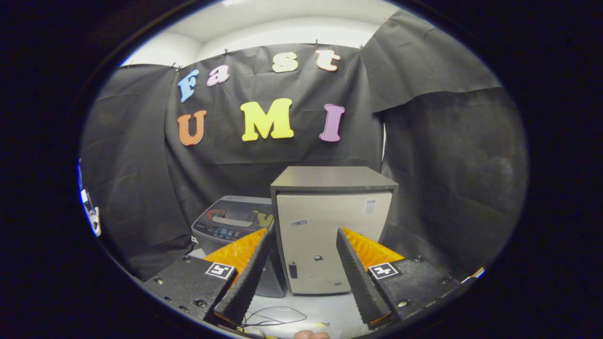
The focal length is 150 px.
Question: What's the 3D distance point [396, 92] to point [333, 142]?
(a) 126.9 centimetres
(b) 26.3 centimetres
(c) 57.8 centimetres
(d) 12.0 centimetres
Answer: c

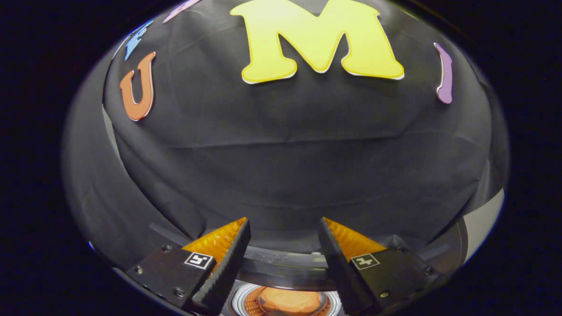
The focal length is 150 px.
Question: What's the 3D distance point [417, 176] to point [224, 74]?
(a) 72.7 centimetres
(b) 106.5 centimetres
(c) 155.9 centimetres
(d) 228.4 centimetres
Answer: a

